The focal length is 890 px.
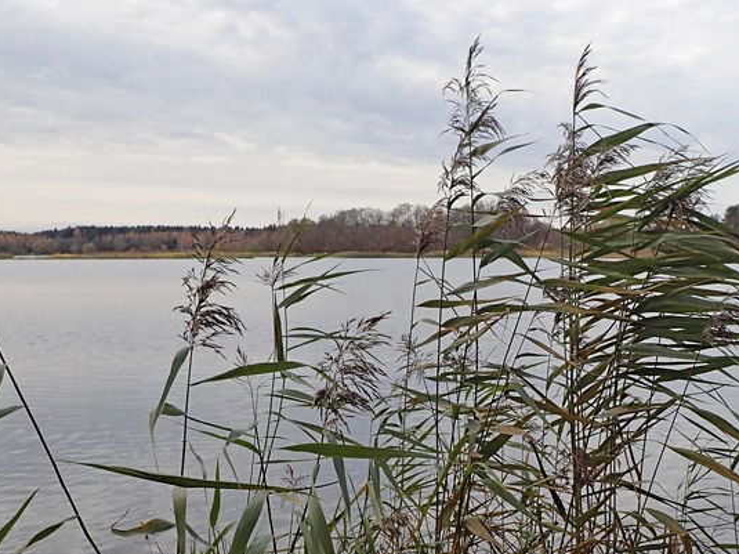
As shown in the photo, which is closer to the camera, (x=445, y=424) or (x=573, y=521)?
(x=573, y=521)

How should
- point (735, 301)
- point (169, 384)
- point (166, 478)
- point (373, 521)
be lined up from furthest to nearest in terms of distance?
point (373, 521), point (735, 301), point (169, 384), point (166, 478)

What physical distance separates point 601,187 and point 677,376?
2.42 feet

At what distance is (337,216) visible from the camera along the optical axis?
5.77m

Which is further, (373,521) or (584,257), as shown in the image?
(373,521)

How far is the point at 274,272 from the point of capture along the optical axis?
3.79 metres

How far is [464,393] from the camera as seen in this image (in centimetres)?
393

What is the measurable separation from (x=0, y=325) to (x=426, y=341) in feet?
87.8

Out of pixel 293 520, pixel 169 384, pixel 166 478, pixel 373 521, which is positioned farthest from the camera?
pixel 293 520

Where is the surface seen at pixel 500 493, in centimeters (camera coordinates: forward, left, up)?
(296, -45, -74)

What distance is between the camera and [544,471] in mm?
3306

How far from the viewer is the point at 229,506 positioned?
291 inches

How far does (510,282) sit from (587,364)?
1.30ft

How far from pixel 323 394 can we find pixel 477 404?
0.92 meters

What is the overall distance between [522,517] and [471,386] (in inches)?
31.7

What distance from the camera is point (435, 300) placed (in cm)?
305

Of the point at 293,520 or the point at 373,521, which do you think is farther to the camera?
the point at 293,520

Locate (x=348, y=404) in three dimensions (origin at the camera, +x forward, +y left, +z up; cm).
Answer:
(397, 9, -57)

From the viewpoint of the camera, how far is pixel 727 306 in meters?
2.76

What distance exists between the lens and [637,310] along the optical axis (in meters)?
2.87

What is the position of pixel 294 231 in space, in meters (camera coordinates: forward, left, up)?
(3.84, 0.30, 0.18)

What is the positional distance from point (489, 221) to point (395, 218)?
6.46 ft

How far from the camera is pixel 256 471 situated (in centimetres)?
478
